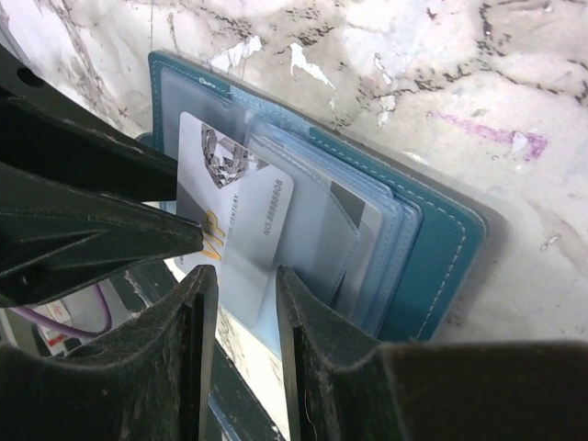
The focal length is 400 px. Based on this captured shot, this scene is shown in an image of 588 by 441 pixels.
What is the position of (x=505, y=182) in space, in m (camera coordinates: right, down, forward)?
(0.047, -0.009, 0.093)

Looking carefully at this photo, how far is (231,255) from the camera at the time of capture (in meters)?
0.165

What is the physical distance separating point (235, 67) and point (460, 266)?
0.103 meters

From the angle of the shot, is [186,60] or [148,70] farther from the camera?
[148,70]

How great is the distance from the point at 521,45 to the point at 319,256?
0.078 meters

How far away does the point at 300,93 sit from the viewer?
128 mm

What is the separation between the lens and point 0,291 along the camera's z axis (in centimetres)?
13.9

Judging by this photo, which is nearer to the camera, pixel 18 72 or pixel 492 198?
pixel 492 198

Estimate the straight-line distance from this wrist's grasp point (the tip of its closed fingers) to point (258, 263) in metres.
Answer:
0.009

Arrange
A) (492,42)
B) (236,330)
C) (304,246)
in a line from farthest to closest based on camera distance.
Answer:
(236,330) > (304,246) > (492,42)

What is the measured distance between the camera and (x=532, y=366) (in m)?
0.034

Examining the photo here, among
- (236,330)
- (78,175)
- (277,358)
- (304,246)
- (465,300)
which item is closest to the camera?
(465,300)

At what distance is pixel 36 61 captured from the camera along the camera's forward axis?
343 mm

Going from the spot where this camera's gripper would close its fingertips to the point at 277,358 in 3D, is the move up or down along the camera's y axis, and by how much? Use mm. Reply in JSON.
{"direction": "down", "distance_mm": 48}

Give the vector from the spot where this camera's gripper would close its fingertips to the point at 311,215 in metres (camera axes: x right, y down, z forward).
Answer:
(0.023, -0.021, -0.019)

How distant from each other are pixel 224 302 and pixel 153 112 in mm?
98

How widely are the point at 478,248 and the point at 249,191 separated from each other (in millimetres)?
77

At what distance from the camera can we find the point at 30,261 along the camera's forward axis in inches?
5.55

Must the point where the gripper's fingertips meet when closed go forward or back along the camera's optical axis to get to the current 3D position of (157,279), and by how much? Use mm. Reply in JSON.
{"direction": "forward", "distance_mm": 136}

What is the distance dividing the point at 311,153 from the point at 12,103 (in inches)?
4.15

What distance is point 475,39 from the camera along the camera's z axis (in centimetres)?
8.8

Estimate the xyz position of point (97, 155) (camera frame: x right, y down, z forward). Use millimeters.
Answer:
(-77, -26, 151)

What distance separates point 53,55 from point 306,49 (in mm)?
276

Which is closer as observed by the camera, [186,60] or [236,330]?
[186,60]

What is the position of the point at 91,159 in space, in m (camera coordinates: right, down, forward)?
(-0.081, -0.024, 0.152)

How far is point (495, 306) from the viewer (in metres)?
0.104

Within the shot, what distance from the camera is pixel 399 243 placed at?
111 millimetres
